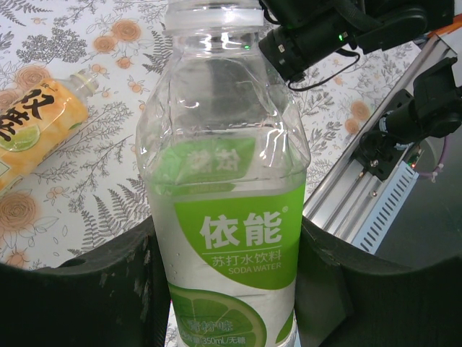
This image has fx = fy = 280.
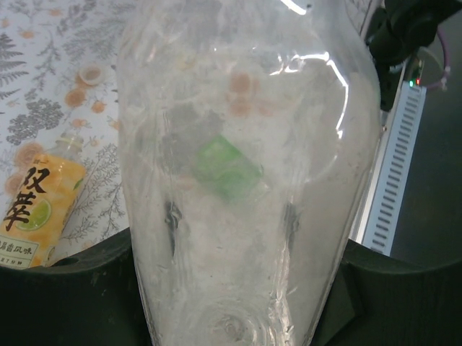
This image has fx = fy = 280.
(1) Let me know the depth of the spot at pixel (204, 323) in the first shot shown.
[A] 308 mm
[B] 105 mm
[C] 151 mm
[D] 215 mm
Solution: B
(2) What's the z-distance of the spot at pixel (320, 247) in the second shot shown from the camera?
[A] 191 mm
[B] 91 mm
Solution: B
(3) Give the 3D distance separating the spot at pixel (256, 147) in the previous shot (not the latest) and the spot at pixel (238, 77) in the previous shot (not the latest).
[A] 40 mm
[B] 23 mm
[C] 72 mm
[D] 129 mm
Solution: B
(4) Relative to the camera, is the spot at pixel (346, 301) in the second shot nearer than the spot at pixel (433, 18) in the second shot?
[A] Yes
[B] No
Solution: A
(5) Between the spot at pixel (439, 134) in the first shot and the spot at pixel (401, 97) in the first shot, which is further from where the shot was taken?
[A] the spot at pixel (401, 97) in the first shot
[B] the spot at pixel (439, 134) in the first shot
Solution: A
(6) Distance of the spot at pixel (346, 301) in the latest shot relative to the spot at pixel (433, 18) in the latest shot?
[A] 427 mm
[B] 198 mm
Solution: A
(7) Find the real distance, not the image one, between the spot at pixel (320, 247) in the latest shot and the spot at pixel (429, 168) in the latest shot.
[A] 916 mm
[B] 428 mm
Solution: B
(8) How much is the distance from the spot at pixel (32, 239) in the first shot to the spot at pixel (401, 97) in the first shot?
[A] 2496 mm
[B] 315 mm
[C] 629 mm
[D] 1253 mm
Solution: C
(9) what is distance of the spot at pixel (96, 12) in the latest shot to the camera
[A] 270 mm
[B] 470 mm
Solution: B
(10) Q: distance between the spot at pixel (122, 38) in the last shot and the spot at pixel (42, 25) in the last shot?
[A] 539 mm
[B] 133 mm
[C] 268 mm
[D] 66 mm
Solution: B
